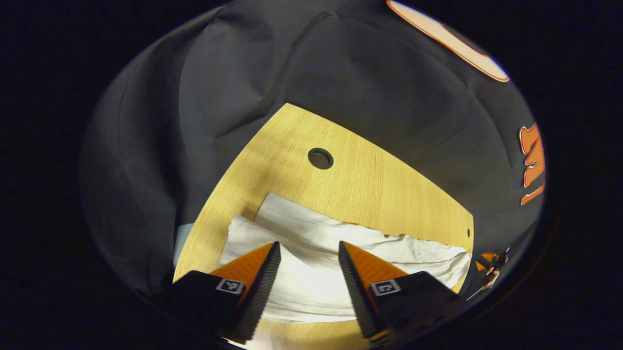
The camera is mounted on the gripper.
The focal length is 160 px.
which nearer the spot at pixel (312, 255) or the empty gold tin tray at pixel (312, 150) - Not in the image.
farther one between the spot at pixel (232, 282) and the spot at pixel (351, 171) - The spot at pixel (351, 171).
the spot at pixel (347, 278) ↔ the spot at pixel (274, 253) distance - 2.6 inches.
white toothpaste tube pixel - Not visible.
